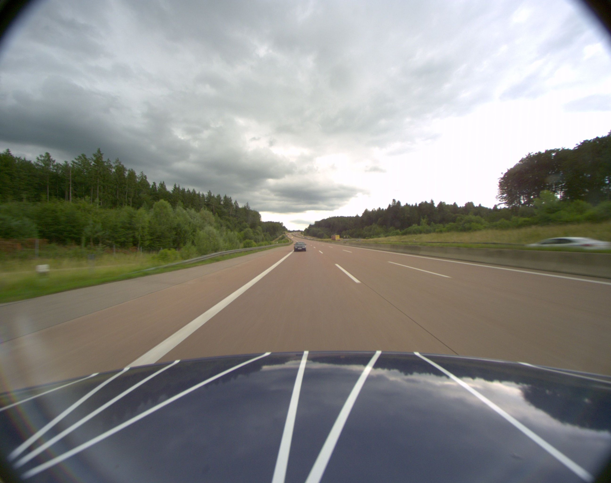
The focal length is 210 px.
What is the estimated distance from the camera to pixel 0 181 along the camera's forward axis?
76.0 m

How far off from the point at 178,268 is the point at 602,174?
105m

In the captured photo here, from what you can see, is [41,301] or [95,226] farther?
[95,226]

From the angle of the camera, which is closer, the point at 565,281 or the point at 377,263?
the point at 565,281

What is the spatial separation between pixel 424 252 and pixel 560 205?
36528 mm

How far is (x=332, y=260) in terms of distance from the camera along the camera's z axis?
17.4m

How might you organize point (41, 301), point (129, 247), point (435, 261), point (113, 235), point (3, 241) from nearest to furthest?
point (41, 301), point (435, 261), point (3, 241), point (113, 235), point (129, 247)

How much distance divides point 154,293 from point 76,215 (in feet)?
115

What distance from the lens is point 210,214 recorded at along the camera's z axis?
6598cm

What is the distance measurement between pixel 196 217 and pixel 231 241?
103 ft

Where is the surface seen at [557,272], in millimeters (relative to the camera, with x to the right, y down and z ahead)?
(9937, 1145, 8514)

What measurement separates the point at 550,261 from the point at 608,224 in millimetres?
31973

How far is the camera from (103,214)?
3851cm

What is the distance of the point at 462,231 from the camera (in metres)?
52.8

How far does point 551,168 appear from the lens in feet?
258

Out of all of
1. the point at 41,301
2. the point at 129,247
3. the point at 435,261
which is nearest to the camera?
the point at 41,301

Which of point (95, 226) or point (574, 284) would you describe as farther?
point (95, 226)

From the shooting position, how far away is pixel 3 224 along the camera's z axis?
2187 centimetres

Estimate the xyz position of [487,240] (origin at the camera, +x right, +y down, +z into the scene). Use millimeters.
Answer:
(32416, -596, 38539)

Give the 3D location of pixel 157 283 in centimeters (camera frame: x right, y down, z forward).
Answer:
(-651, 173, 935)

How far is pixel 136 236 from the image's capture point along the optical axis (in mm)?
37478

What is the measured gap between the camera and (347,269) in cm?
1178

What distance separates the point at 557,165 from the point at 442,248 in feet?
344
